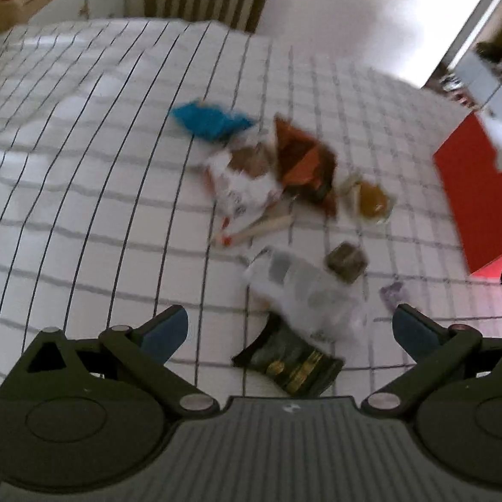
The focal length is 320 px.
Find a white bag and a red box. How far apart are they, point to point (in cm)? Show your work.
White bag: at (311, 300), depth ≈ 26.4 cm
Red box: at (499, 178), depth ≈ 32.2 cm
Gap in the image plane ≈ 26.3 cm
Depth gap = 32.2 - 26.4 = 5.8 cm
Distance = sqrt(gap in the image plane^2 + depth gap^2) = sqrt(26.3^2 + 5.8^2) = 26.9 cm
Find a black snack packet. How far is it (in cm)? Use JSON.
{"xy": [278, 354], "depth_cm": 22.6}
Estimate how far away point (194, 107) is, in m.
0.32
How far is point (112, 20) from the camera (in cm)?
41.3
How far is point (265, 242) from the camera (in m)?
0.30
